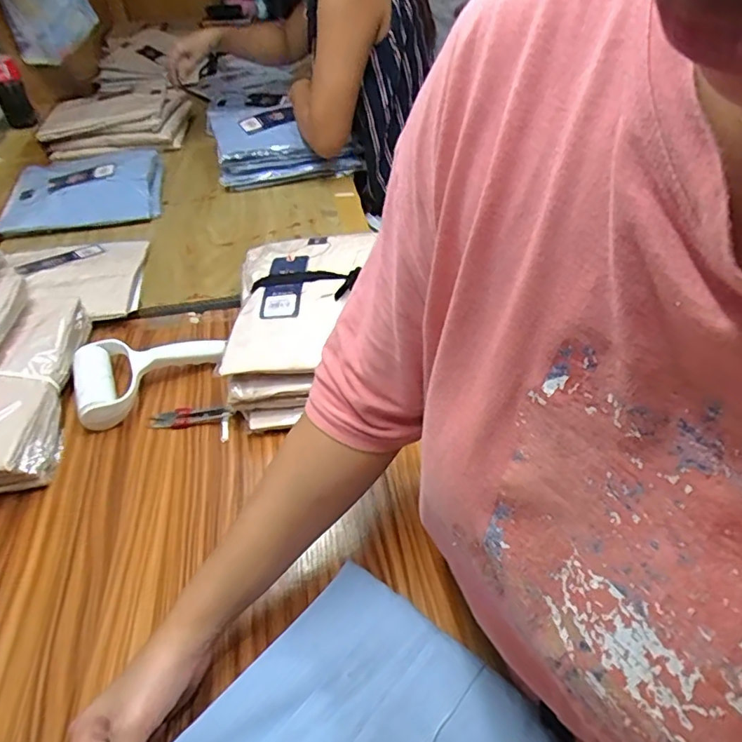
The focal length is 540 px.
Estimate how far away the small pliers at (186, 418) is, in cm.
61.2
